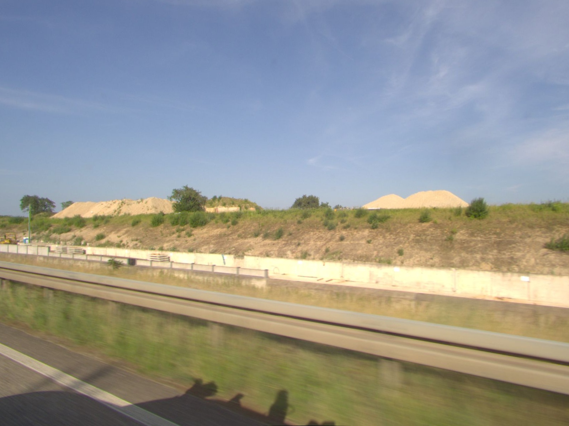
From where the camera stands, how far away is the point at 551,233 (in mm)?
35224

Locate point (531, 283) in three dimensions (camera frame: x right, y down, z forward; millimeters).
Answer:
(17844, 4944, 24174)

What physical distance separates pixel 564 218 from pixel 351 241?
24.1m

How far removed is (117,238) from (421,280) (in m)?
65.6

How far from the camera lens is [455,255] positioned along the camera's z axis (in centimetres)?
3639

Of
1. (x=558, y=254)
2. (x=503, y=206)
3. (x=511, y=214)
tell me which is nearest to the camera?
(x=558, y=254)

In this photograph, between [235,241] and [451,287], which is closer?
[451,287]

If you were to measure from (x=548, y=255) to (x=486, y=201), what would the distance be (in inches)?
449

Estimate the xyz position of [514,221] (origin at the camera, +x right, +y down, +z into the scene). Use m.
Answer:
(26.81, 0.95, 39.13)

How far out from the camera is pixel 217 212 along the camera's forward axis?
72743 mm

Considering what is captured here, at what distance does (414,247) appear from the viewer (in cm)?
3990

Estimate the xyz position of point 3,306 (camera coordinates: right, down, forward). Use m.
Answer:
(-4.65, 1.50, 6.04)

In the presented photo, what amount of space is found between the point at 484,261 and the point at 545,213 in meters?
11.9

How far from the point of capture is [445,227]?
42.3 metres

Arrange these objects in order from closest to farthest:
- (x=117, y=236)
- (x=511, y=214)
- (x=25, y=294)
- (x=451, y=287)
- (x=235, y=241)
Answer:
(x=25, y=294)
(x=451, y=287)
(x=511, y=214)
(x=235, y=241)
(x=117, y=236)

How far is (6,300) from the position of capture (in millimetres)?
6254

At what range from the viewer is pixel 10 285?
292 inches

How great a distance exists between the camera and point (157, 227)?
7344 centimetres

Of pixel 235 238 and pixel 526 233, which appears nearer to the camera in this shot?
pixel 526 233

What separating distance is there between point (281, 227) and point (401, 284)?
28.5m

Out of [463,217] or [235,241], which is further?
[235,241]

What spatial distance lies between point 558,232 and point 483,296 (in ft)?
55.5

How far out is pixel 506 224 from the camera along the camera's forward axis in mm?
39183
